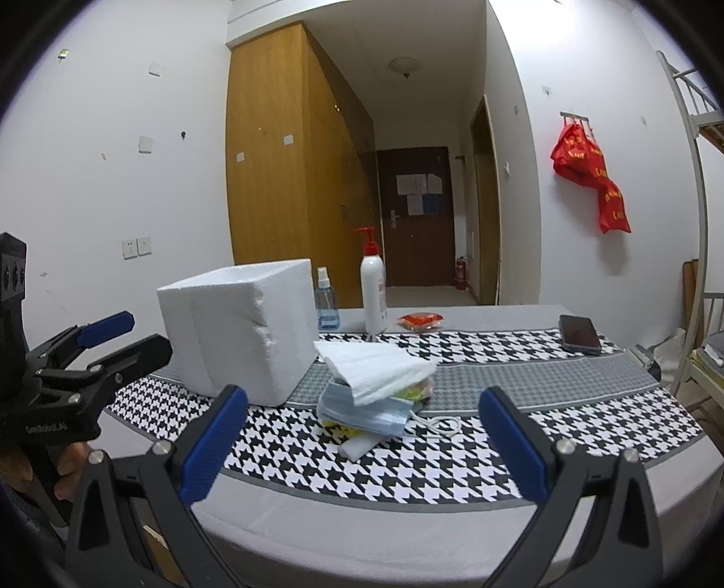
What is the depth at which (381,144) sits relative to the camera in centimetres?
357.3

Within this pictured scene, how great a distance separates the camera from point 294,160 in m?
1.440

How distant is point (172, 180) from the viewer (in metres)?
1.119

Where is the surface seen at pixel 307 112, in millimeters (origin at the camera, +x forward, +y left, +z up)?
(1411, 348, 1234)

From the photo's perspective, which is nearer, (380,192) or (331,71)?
(331,71)

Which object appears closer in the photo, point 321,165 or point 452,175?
point 321,165

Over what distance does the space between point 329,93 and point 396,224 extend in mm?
2343

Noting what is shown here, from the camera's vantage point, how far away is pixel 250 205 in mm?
1587

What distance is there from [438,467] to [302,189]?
157.7 cm

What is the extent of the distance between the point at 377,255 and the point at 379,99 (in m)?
3.377

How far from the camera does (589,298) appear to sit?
117.7 cm

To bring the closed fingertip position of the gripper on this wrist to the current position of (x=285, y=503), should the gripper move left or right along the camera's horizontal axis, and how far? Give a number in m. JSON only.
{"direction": "left", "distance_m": 0.067}

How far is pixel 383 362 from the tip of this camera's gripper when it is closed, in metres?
0.156

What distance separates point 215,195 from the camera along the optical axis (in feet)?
4.844

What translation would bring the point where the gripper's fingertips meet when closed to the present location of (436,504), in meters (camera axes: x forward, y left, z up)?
(0.045, -0.058, -0.121)

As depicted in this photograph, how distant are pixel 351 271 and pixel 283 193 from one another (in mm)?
1053

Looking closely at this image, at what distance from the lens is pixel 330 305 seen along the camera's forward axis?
0.573m

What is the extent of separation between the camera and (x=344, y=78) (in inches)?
82.04

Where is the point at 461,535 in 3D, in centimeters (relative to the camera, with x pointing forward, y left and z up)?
(14.1, -7.2, -16.6)

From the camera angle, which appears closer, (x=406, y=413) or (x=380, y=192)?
(x=406, y=413)

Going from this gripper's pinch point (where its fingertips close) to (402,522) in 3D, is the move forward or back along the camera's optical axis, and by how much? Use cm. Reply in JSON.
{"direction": "forward", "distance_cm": 3.3}

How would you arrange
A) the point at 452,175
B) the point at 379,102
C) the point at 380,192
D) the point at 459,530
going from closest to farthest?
the point at 459,530 → the point at 379,102 → the point at 452,175 → the point at 380,192

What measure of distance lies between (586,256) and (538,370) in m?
1.291

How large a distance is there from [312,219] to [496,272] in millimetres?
2065

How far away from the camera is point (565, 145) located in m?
0.922

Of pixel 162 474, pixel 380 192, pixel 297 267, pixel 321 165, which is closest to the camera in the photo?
pixel 162 474

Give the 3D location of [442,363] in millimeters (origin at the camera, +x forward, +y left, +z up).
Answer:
(398, -120, -84)
